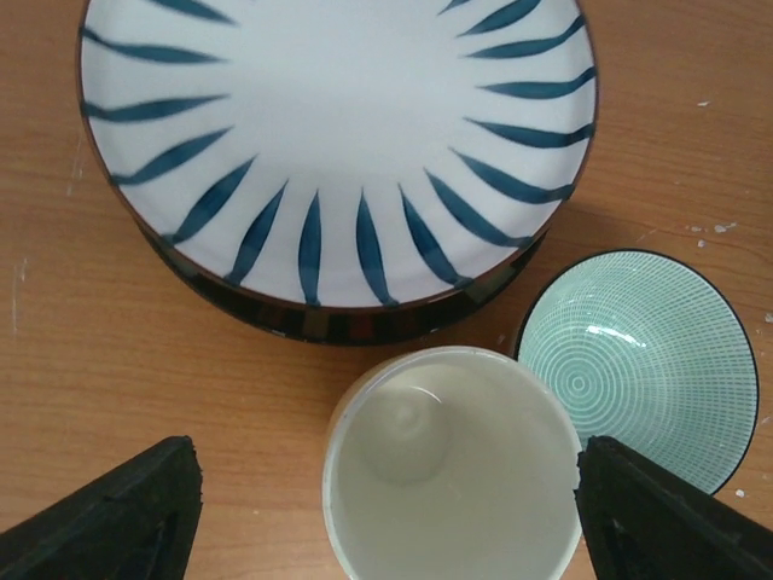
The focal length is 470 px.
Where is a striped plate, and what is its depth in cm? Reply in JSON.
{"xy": [342, 154], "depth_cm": 18.9}
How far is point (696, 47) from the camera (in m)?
0.295
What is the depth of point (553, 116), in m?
0.197
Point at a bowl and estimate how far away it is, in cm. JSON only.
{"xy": [632, 337], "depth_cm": 24.3}
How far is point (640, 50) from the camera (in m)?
0.289
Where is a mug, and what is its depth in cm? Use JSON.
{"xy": [452, 476], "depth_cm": 22.8}
